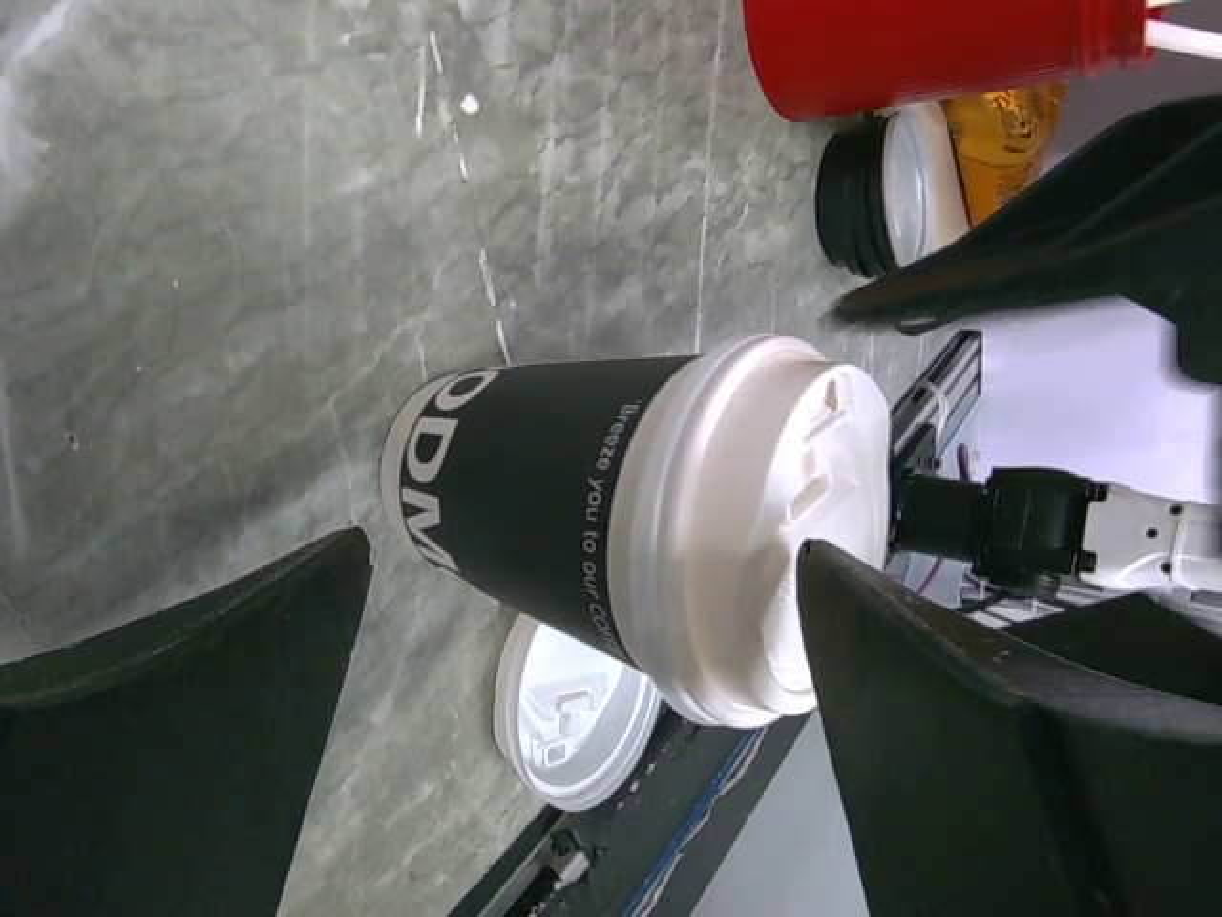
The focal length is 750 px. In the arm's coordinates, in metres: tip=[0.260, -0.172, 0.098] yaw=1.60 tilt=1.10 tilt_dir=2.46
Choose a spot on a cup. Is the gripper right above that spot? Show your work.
Cup: pixel (631, 501)
Spot straight below the gripper: (578, 552)
Error right in the image ~ 0.005 m
Error up in the image ~ 0.011 m
Image right, in the arm's axes = (cos(yaw), sin(yaw)) = (cos(1.60), sin(1.60)) = (-0.029, 1.000)
Image up, in the arm's axes = (-sin(yaw), cos(yaw)) = (-1.000, -0.029)
Move = error right * image right + error up * image up = 0.005 * (-0.029, 1.000) + 0.011 * (-1.000, -0.029) = (-0.011, 0.005) m
New position = tip + move = (0.260, -0.172) + (-0.011, 0.005) = (0.249, -0.167) m
Length of the move = sqrt((-0.011)**2 + 0.005**2) = 0.012 m
Lined up (within 0.02 m)? 0.012 < 0.02, so yes
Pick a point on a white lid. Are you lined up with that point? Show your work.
White lid: pixel (575, 715)
Spot straight below the gripper: (578, 552)
Error right in the image ~ 0.100 m
Error up in the image ~ -0.101 m
Image right, in the arm's axes = (cos(yaw), sin(yaw)) = (cos(1.60), sin(1.60)) = (-0.029, 1.000)
Image up, in the arm's axes = (-sin(yaw), cos(yaw)) = (-1.000, -0.029)
Move = error right * image right + error up * image up = 0.100 * (-0.029, 1.000) + (-0.101) * (-1.000, -0.029) = (0.098, 0.103) m
New position = tip + move = (0.260, -0.172) + (0.098, 0.103) = (0.358, -0.069) m
Length of the move = sqrt(0.098**2 + 0.103**2) = 0.142 m
Lined up (within 0.02 m)? 0.142 >= 0.02, so no
